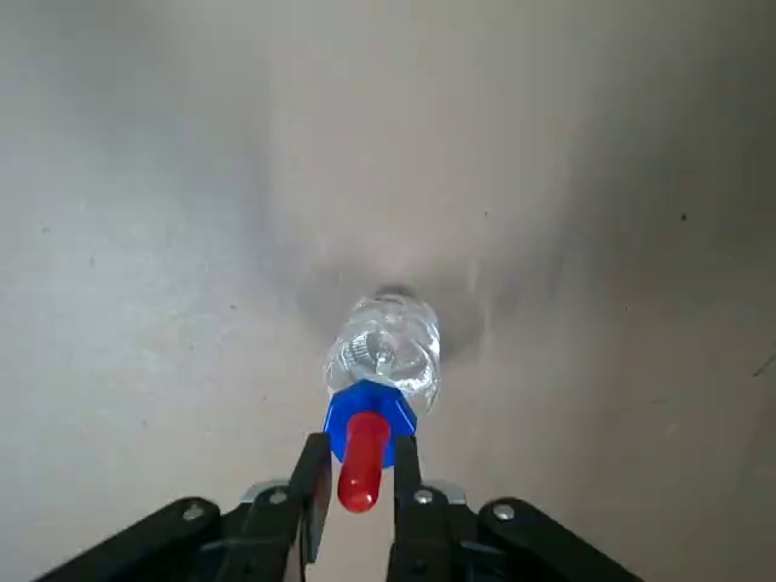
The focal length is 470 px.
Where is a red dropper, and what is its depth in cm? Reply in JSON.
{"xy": [359, 475], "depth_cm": 14.6}
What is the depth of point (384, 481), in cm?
30.7
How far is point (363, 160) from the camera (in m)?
0.251
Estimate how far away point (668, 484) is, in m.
0.284
